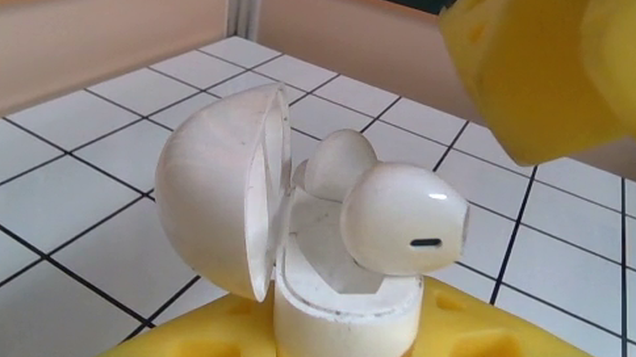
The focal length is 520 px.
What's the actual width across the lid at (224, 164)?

0.7 inches, roughly.

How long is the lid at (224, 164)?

About 1.1 inches.

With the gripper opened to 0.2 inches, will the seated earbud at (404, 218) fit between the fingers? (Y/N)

N

